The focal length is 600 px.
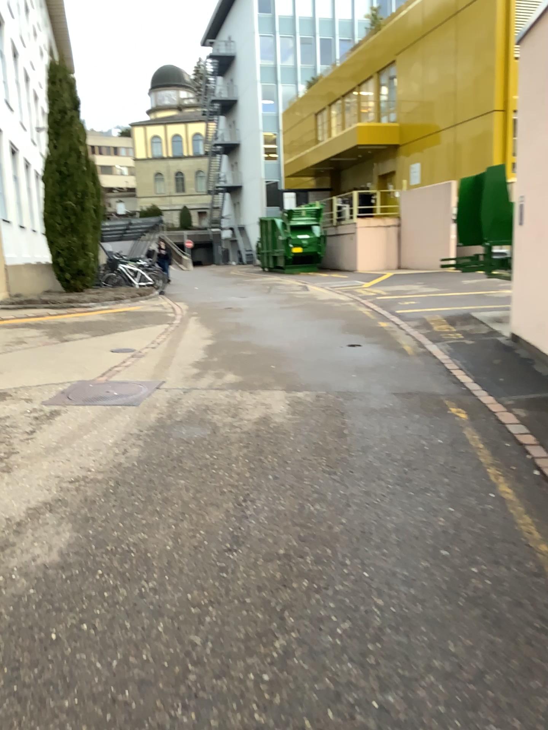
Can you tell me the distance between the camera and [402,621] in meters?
2.20

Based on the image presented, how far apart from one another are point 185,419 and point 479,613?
2712 millimetres

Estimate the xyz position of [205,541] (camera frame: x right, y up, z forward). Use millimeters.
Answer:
(-308, -847, 2752)

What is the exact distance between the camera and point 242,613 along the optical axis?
2.25 m

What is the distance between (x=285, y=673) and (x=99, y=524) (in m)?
1.33

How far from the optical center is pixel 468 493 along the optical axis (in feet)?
10.6

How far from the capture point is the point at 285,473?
3.53 m

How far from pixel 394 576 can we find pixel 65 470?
2075 mm

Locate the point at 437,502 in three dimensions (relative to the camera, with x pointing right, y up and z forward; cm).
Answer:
(86, -76, 314)

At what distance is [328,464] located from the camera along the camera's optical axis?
12.0 feet

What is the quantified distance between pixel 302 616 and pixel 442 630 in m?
0.50

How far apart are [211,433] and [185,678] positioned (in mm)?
2333

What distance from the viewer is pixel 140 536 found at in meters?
2.81

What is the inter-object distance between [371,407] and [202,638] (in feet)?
9.46

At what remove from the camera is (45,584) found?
96.3 inches

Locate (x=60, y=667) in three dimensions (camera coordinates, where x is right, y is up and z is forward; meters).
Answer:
(-0.70, -1.02, 1.98)

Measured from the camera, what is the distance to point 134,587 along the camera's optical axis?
2.41 m

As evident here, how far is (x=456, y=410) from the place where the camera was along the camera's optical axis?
4613 mm
